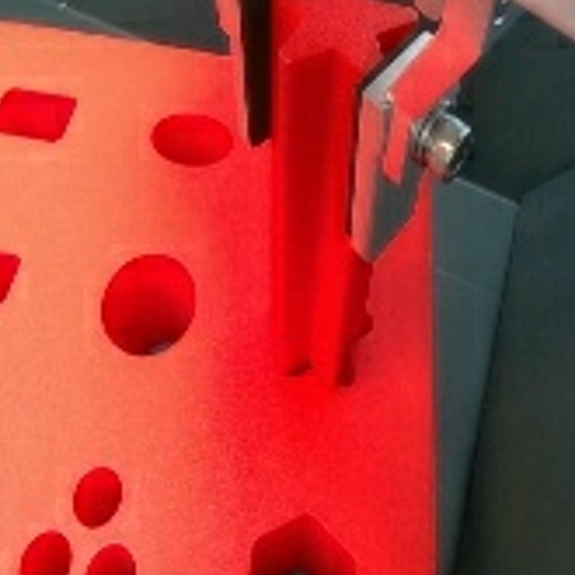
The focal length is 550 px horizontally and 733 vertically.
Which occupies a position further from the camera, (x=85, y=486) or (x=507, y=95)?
(x=507, y=95)

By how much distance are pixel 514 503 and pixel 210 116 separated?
0.181 meters

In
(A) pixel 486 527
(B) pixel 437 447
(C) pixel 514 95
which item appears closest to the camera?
(A) pixel 486 527

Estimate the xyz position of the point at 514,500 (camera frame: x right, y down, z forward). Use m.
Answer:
(0.088, 0.062, 0.211)

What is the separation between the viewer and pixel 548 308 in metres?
0.248

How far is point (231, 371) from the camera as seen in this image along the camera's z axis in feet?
0.648

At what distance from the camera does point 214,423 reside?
0.188 meters

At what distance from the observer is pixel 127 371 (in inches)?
7.69

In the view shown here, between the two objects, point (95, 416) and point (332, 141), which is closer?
point (332, 141)

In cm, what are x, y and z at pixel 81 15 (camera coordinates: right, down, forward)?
(-14.0, -13.9, 36.9)

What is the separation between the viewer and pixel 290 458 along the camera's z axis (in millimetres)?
184

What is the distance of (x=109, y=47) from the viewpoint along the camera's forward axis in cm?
27.5

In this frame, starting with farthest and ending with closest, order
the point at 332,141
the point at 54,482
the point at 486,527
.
1. the point at 486,527
2. the point at 54,482
3. the point at 332,141

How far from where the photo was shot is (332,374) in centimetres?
18.7

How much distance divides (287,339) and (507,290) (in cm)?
14.6

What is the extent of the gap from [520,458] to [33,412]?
0.606ft

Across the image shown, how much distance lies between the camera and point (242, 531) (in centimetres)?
17.3

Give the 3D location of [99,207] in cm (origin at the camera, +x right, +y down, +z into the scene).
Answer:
(-7.9, -2.5, 22.8)

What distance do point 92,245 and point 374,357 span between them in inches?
4.58

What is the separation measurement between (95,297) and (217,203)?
5.8 cm

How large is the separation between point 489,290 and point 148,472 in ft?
0.611

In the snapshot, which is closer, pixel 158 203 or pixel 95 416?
pixel 95 416

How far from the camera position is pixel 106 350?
19.8cm
